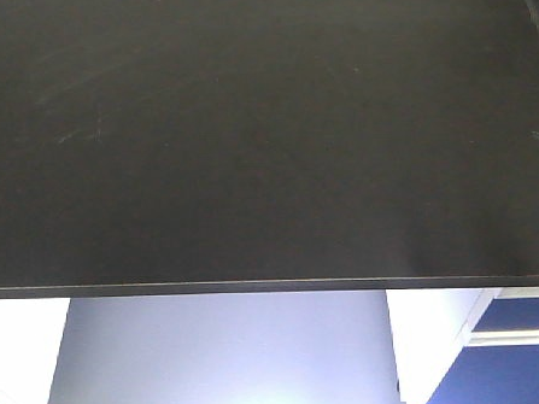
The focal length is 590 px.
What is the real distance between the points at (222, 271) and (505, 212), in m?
0.289
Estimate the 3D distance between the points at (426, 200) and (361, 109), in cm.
13.3
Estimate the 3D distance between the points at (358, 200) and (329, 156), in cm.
6.5
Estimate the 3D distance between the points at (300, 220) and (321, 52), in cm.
24.2
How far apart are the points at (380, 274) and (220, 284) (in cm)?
14.9
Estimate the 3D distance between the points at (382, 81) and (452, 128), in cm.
10.1
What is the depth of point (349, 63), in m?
0.732
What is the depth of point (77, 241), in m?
0.575
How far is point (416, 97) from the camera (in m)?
0.689
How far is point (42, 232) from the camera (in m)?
0.581
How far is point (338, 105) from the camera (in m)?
0.683
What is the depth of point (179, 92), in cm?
69.7
